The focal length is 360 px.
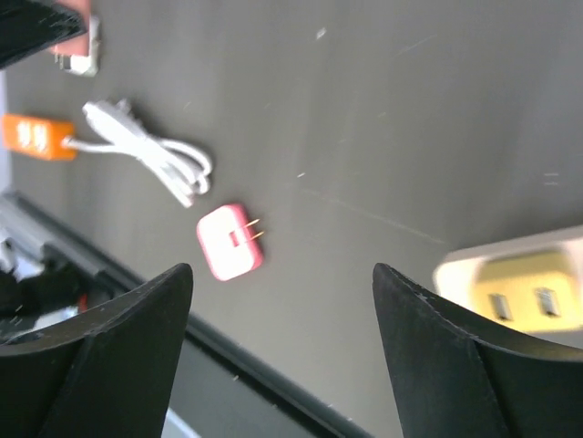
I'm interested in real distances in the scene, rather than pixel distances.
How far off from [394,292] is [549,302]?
0.081 m

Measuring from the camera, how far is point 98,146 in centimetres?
44.1

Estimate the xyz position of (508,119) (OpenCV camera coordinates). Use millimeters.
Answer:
(128, -61, 208)

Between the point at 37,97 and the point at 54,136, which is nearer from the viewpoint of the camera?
the point at 54,136

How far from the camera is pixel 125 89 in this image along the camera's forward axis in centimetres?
40.7

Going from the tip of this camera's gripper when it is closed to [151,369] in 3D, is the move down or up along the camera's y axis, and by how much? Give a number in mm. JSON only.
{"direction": "down", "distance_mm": 23}

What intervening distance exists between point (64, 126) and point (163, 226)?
0.217 metres

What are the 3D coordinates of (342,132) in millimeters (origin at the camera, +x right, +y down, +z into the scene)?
(38, -67, 268)

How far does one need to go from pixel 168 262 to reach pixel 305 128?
238mm

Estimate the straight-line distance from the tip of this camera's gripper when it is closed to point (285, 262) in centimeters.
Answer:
17.2

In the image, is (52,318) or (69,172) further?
(52,318)

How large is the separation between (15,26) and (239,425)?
40.1 centimetres

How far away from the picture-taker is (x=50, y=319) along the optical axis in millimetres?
556

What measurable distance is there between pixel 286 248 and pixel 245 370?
0.535 ft

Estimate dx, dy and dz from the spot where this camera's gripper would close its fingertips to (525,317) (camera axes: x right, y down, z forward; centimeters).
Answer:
(10.5, 2.1, 0.5)

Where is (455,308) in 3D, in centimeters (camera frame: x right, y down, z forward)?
(4.5, 2.4, 9.6)

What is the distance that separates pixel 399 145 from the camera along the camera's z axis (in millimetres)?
247

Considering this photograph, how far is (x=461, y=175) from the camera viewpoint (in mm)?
228

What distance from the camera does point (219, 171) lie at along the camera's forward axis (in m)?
0.346

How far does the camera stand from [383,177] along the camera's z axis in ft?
0.843

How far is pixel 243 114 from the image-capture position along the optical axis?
318mm

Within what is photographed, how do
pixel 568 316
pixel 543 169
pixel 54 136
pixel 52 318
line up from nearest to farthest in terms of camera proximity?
pixel 568 316 → pixel 543 169 → pixel 54 136 → pixel 52 318

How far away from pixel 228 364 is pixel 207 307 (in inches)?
2.74

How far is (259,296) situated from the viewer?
0.346 metres

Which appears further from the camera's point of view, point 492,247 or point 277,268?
point 277,268

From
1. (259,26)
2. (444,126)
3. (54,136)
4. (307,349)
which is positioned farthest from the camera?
(54,136)

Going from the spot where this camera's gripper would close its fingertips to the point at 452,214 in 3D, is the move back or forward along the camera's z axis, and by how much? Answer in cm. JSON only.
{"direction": "forward", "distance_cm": 8.6}
